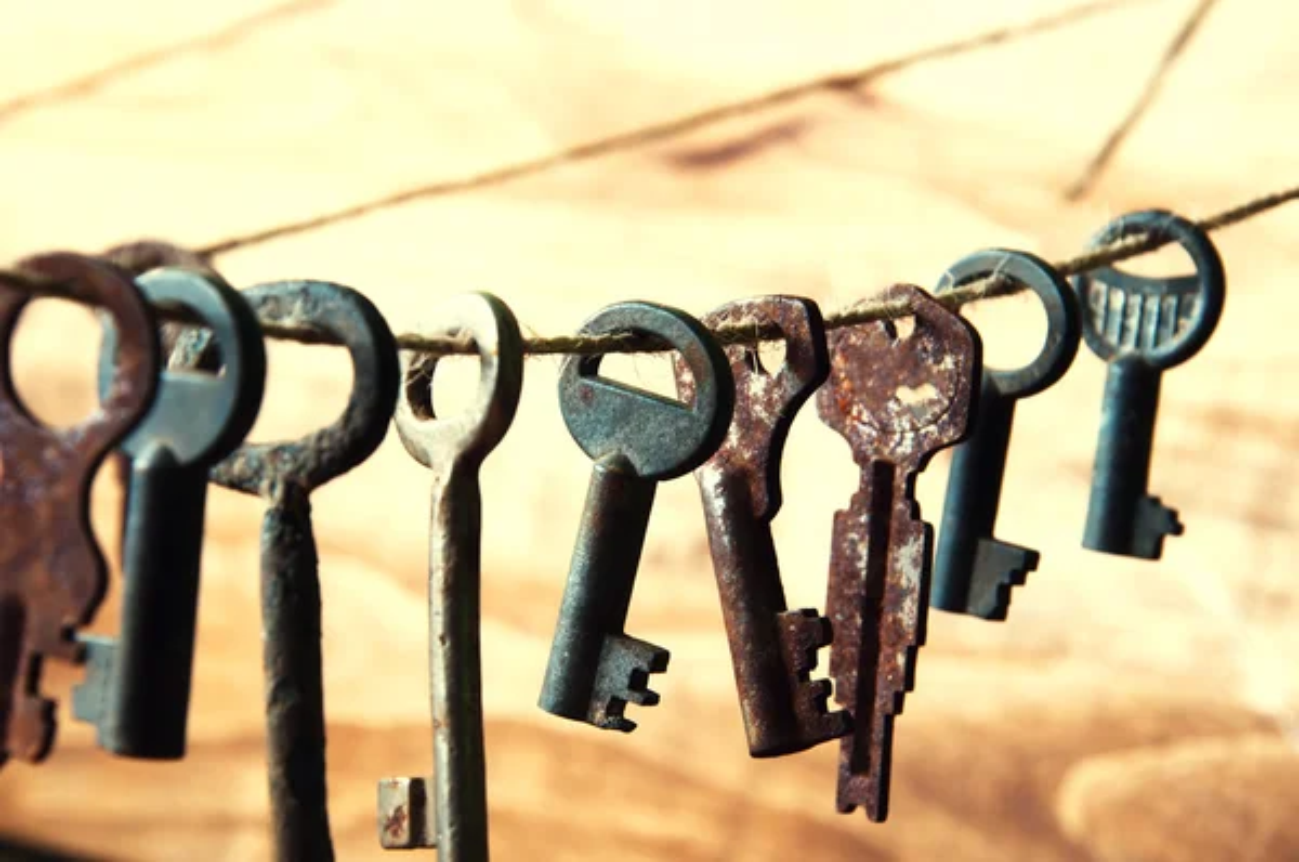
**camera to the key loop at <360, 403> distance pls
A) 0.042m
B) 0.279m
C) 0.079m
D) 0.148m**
B) 0.279m

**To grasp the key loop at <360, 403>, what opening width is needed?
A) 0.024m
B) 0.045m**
A) 0.024m

